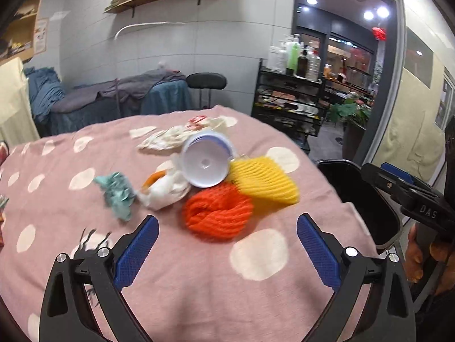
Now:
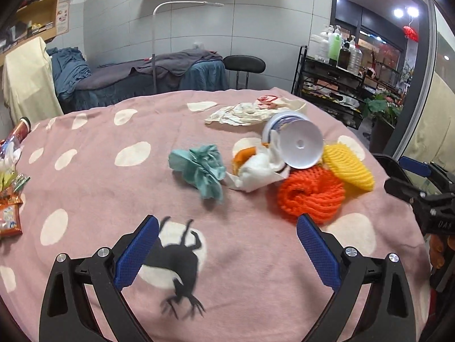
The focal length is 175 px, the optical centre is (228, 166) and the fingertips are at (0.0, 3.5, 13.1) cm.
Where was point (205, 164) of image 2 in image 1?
[113, 188]
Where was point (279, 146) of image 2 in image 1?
[183, 167]
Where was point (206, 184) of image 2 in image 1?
[114, 204]
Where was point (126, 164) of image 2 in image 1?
[76, 188]
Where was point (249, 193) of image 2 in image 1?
[158, 211]
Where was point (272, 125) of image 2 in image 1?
[187, 147]
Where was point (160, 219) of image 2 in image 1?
[89, 231]
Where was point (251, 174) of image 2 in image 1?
[151, 195]
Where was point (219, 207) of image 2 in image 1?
[131, 222]
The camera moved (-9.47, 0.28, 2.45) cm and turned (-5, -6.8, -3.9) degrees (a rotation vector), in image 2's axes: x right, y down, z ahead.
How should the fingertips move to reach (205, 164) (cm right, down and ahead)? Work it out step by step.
Match in image 1: (113, 188)
Lens distortion: too large to triangulate
Depth ~ 16.7 cm
Right of the camera = (x - centre x) * depth / focal length = (205 - 228) * 16.7 / 175 = -2.2 cm
Down from the camera = (y - centre y) * depth / focal length = (164 - 166) * 16.7 / 175 = -0.2 cm
From the fingertips = (right, down, depth) - fingertips = (-2.2, -0.2, 16.7) - (0.0, 3.5, 13.1) = (-2.2, -3.7, 3.6) cm
Between the fingers? no
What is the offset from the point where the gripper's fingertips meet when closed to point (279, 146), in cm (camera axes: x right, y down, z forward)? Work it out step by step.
Match in image 1: (183, 167)
Lens distortion: small
Without the rotation = (183, 167) rotated by (5, 6.8, 3.9) degrees = (205, 150)
Shift in x = 205 - 279 = -74 px
Pixels from centre = 205 - 228 = -23 px
Depth = (focal length * move right - pixels from centre * move ahead) / shift = (175 * (-9.47) - (-23) * 2.45) / (-74) = (-1657.25 - (-56.35)) / (-74) = -1600.9 / (-74) = 21.6 cm
Right of the camera ~ 6.6 cm
Down from the camera ~ -2.6 cm
From the fingertips = (right, down, depth) - fingertips = (6.6, -2.6, 21.6) - (0.0, 3.5, 13.1) = (6.6, -6.1, 8.5) cm
Between the fingers? no
